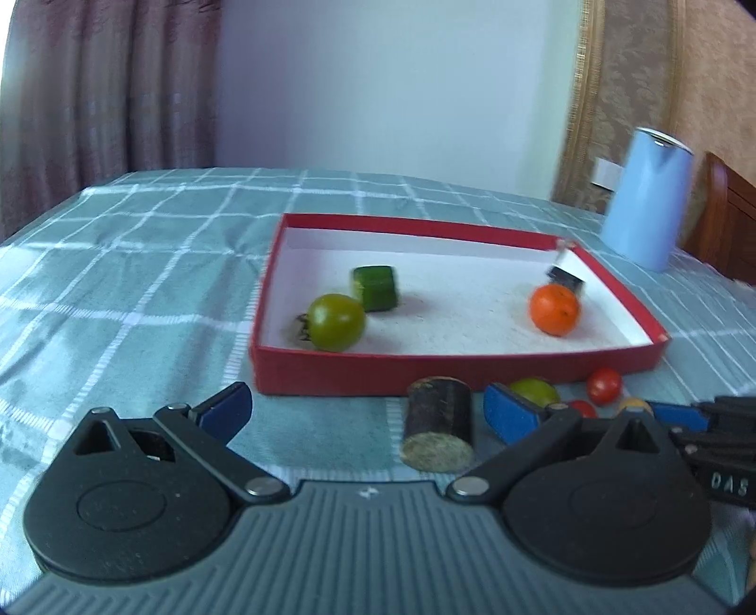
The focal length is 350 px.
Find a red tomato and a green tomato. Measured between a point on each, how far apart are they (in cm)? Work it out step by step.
Red tomato: at (605, 383), depth ~ 18.8 cm
Green tomato: at (334, 317), depth ~ 19.8 cm
Offset in the image plane ~ 18.0 cm
Depth offset = 19.8 - 18.8 = 1.0 cm
Straight-line distance = sqrt(offset in the image plane**2 + depth offset**2) = sqrt(18.0**2 + 1.0**2) = 18.0 cm
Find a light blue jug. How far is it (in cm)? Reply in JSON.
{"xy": [647, 208], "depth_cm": 43.2}
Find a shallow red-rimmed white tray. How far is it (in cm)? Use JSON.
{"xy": [466, 280], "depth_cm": 31.2}
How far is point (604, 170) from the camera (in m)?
0.89
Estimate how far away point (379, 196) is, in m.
0.51
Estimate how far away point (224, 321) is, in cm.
22.4
